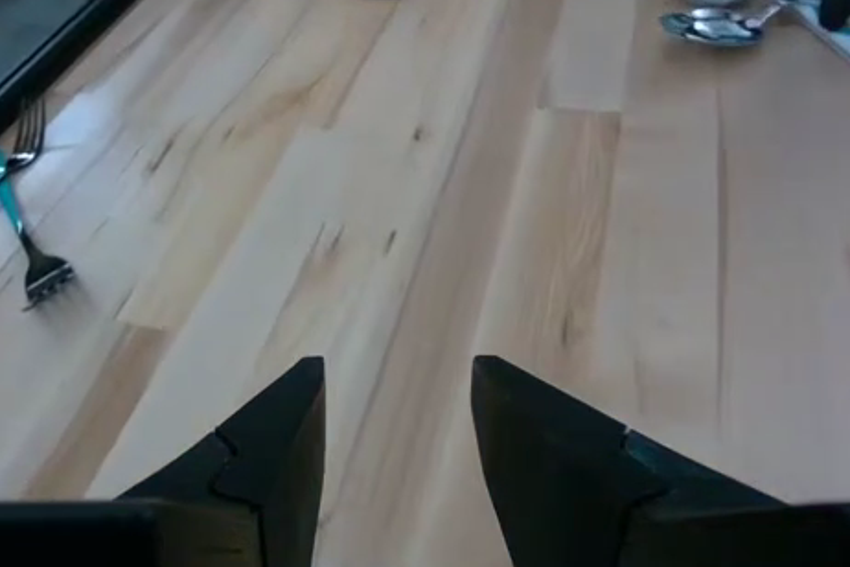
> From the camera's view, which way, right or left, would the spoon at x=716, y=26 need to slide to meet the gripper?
left
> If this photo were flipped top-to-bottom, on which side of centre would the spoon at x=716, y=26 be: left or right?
right
